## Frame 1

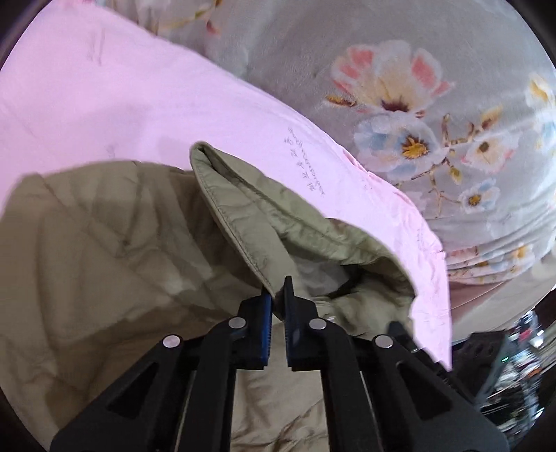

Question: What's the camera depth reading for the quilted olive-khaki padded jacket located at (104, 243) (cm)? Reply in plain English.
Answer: The quilted olive-khaki padded jacket located at (104, 243) sits about 9.7 centimetres away.

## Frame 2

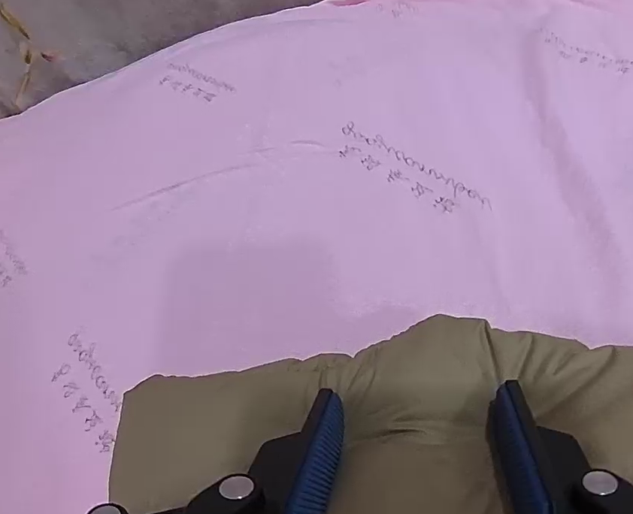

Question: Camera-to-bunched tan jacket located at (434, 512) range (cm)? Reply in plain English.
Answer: Approximately 9.3 centimetres.

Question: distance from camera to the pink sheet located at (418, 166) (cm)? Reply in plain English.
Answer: About 26.5 centimetres.

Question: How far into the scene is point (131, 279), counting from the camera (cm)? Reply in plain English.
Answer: Depth: 27.4 centimetres.

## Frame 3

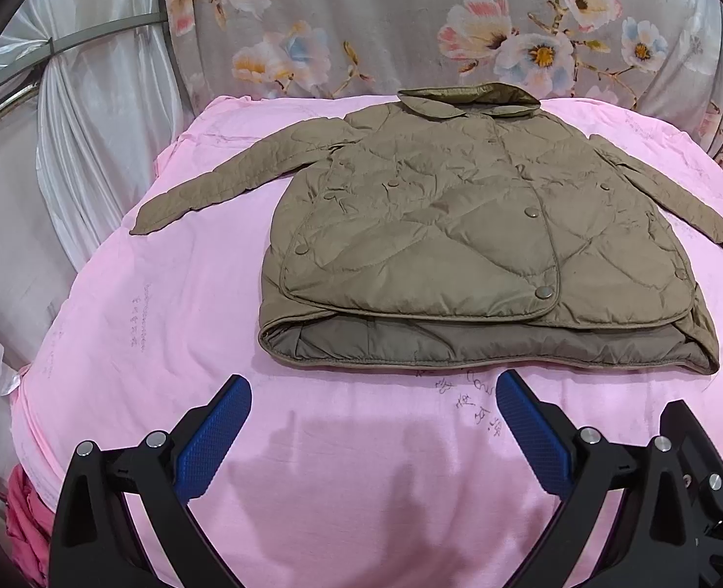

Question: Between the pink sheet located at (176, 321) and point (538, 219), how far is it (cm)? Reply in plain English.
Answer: I get 33.4 centimetres.

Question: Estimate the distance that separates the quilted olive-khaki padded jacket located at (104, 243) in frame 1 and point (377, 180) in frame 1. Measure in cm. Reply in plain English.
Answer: About 52.2 centimetres.

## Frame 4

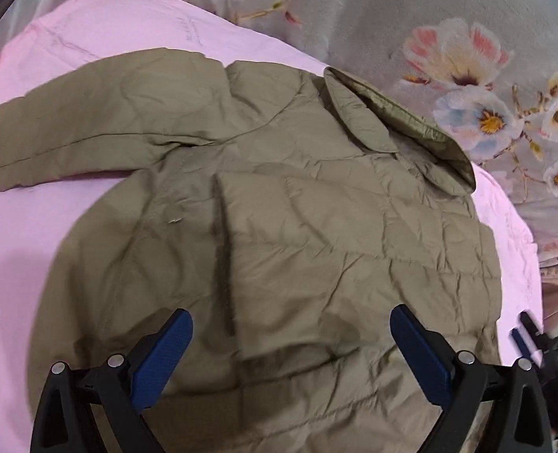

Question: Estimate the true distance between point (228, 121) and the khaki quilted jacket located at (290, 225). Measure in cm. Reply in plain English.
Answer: 10.1 centimetres

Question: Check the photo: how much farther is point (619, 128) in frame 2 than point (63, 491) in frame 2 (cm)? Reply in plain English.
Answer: Depth difference is 6.2 centimetres.

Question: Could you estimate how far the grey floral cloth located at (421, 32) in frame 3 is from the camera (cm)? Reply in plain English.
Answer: Depth: 47.0 centimetres.

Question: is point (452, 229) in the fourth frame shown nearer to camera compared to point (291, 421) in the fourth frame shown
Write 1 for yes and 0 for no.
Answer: 0

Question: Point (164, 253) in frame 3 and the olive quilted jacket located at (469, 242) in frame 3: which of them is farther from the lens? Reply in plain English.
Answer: I'd go with point (164, 253) in frame 3.

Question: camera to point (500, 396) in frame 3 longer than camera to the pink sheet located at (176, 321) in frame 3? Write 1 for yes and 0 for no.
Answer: 0

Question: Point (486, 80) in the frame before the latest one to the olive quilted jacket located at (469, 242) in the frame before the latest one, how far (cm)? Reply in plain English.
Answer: Approximately 62.4 centimetres.

